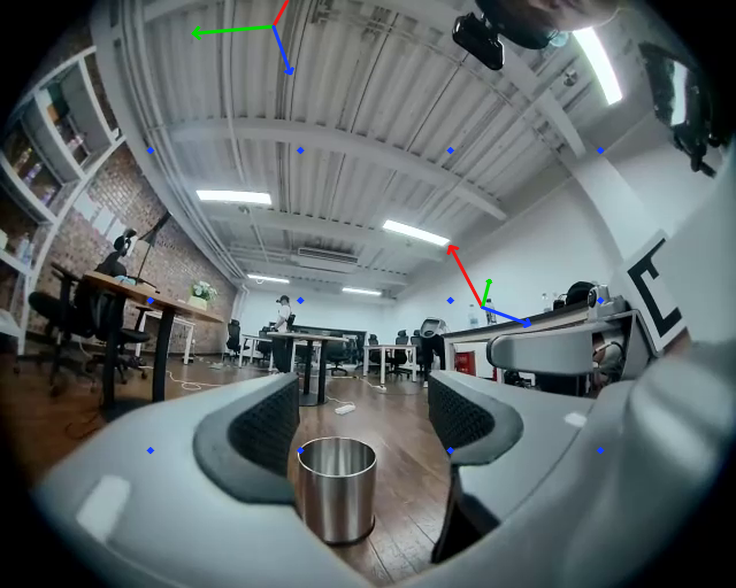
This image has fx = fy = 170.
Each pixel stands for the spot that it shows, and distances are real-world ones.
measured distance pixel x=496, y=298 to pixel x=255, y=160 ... 4.4 m
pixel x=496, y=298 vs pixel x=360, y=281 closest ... Pixel x=496, y=298
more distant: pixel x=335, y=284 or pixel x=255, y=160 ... Pixel x=335, y=284
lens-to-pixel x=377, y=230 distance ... 3.5 m
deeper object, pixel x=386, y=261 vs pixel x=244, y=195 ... Pixel x=386, y=261
